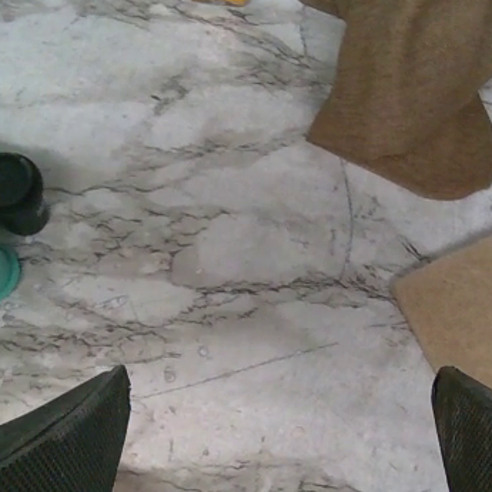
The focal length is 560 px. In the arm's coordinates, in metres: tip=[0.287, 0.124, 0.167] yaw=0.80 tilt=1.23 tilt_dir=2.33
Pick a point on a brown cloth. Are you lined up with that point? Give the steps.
Brown cloth: pixel (431, 36)
Going straight down, the gripper lands at: (247, 455)
Offset right in the image ~ 0.080 m
Offset up in the image ~ 0.185 m
Image right, in the arm's axes = (cos(yaw), sin(yaw)) = (cos(0.80), sin(0.80)) = (0.697, 0.717)
Image up, in the arm's axes = (-sin(yaw), cos(yaw)) = (-0.717, 0.697)
Move = offset right * image right + offset up * image up = 0.080 * (0.697, 0.717) + 0.185 * (-0.717, 0.697) = (-0.077, 0.186) m
Target = tip + move = (0.287, 0.124) + (-0.077, 0.186) = (0.210, 0.310) m
Distance to move = sqrt((-0.077)**2 + 0.186**2) = 0.201 m
Lined up (within 0.02 m)? 0.201 >= 0.02, so no
